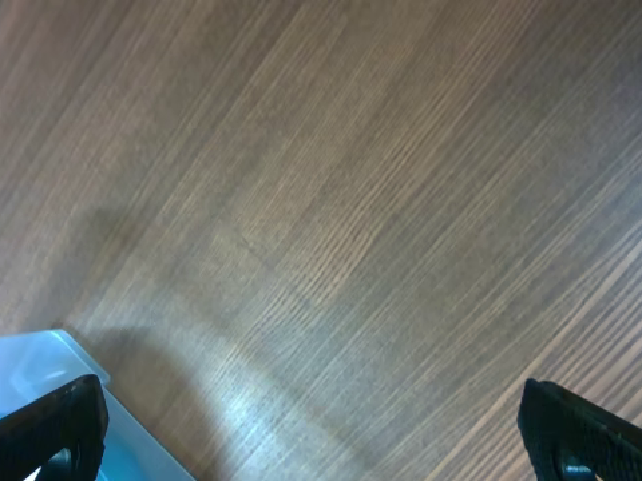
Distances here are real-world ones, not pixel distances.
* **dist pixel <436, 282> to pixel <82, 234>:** 283 mm
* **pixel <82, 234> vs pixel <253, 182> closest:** pixel <253, 182>
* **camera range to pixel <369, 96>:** 283 mm
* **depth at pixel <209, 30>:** 318 mm
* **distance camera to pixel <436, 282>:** 273 mm
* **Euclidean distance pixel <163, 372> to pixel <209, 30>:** 260 mm
